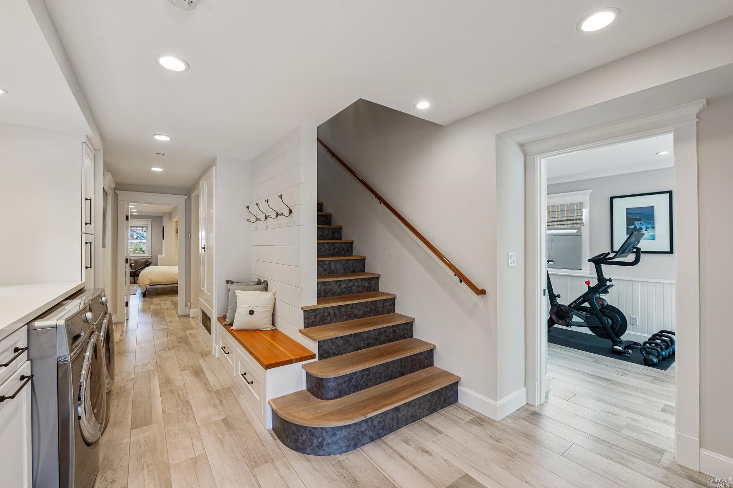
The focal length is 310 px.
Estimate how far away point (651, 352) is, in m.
3.300
